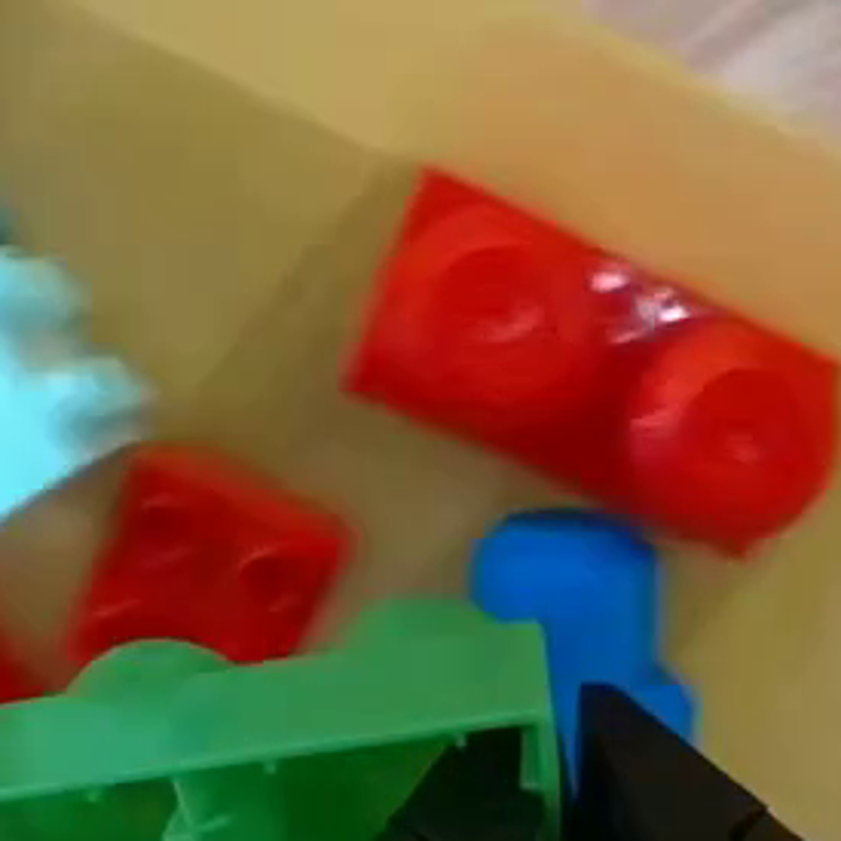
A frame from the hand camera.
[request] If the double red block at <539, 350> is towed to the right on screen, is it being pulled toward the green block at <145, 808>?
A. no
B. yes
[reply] A. no
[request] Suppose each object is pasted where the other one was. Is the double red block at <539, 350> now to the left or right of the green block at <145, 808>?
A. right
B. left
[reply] B. left
